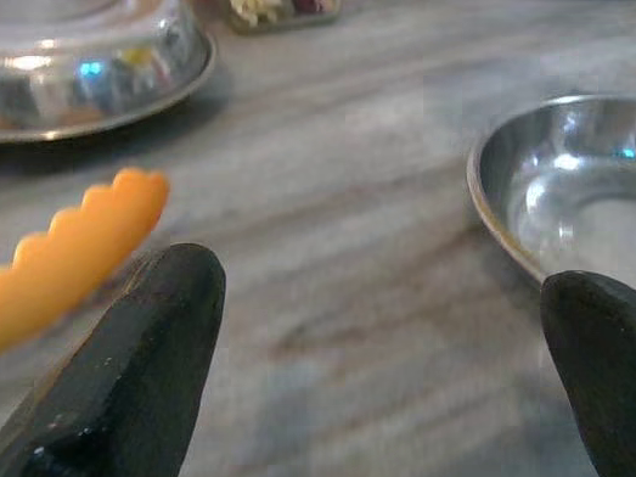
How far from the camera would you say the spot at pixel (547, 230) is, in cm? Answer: Approximately 19.4 centimeters.
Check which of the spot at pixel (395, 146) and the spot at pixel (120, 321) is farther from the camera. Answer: The spot at pixel (395, 146).
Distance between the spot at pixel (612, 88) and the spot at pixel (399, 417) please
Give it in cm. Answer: Approximately 25.3 centimeters.
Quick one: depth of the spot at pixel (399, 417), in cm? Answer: Approximately 14.2 centimeters.
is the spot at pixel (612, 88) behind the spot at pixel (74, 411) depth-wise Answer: Yep.
